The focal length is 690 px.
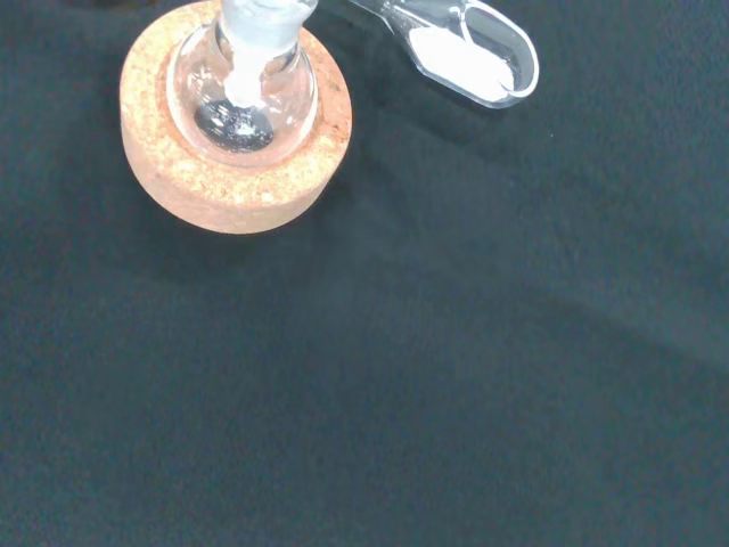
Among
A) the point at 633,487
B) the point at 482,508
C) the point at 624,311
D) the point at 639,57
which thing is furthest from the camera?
the point at 639,57

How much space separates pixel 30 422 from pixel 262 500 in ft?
0.254

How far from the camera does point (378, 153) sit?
0.284m

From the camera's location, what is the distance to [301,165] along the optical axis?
240 millimetres

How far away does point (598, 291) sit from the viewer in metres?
0.300

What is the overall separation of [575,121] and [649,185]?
46 millimetres

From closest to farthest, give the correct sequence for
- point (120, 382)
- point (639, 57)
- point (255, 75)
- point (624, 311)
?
1. point (255, 75)
2. point (120, 382)
3. point (624, 311)
4. point (639, 57)

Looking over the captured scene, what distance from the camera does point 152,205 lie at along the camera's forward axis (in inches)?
9.79

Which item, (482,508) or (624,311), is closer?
(482,508)

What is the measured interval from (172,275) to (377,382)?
0.083 meters

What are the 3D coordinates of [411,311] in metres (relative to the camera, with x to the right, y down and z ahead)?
(0.017, 0.014, 0.270)

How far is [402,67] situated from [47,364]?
0.597 ft

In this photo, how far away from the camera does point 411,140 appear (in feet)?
0.954

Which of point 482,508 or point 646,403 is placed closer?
point 482,508

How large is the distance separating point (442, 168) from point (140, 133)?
12.4 centimetres

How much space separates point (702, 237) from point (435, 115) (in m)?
0.139

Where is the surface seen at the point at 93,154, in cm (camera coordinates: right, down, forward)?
(-9.6, -4.2, 24.7)

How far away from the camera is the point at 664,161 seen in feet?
1.089

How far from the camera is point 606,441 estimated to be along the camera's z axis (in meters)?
0.281

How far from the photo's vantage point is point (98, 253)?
23.9 cm

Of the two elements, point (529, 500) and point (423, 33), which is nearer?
point (529, 500)

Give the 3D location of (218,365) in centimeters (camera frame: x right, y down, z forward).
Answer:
(-5.2, 3.1, 24.1)

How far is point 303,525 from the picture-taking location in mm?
236
